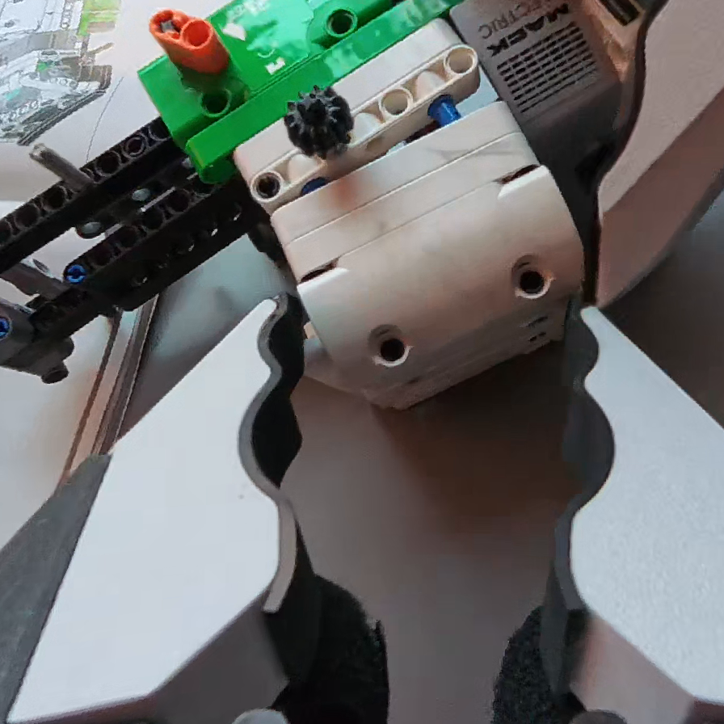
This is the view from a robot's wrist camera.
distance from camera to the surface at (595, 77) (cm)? 13.3 cm.
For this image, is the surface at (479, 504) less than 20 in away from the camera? Yes.
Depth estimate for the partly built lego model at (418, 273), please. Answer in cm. 13.0 cm.
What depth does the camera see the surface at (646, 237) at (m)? 0.110 m.
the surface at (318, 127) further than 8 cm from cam Yes.
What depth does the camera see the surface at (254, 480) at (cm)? 9.0 cm.
